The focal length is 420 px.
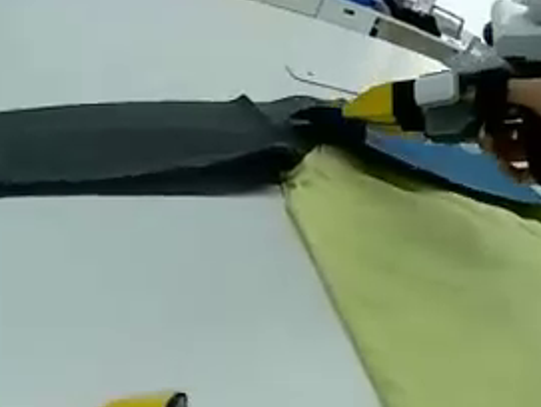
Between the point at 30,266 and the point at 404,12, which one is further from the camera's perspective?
the point at 404,12

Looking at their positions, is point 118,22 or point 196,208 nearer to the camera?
point 196,208

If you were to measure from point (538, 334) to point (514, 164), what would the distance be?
0.125 meters

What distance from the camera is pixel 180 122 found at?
325mm

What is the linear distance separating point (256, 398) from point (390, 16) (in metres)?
2.851

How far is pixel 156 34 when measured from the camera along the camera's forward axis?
516 mm

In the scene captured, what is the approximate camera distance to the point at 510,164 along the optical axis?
0.881 ft

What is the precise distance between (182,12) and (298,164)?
1.646 ft

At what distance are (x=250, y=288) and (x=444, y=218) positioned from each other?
0.642 feet

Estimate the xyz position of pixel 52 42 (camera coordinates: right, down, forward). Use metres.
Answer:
(-0.252, -0.174, 0.400)

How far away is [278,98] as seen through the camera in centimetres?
44.4

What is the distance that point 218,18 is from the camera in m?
0.694

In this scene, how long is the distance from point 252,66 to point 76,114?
0.271 m

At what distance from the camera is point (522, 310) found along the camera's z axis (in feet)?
0.825

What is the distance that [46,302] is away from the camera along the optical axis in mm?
163

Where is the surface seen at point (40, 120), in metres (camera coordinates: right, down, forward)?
(-0.171, -0.059, 0.270)

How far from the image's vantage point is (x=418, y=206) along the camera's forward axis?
33.1 centimetres

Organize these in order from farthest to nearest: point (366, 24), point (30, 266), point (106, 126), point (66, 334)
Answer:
1. point (366, 24)
2. point (106, 126)
3. point (30, 266)
4. point (66, 334)

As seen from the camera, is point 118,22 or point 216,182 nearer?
point 216,182

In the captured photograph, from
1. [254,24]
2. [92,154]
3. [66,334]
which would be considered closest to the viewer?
[66,334]

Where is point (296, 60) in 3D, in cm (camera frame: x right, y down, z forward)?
(3.2, -21.2, 60.5)

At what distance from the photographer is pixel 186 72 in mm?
429

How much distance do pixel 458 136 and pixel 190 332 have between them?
0.219 metres
